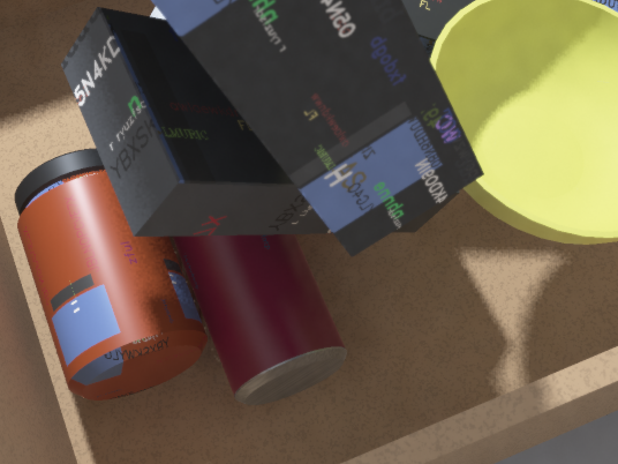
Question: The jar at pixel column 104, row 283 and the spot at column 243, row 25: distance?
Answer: 248 mm.

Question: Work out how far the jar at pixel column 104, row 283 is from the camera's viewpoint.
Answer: 484 mm.

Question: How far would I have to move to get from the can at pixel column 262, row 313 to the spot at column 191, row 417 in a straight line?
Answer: 89 mm.

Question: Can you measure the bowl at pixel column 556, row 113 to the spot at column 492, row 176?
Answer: 57 mm.

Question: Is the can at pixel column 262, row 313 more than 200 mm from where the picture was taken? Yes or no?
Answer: Yes.

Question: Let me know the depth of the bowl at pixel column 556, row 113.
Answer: 491 mm.

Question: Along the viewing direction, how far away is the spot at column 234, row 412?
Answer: 538 mm.

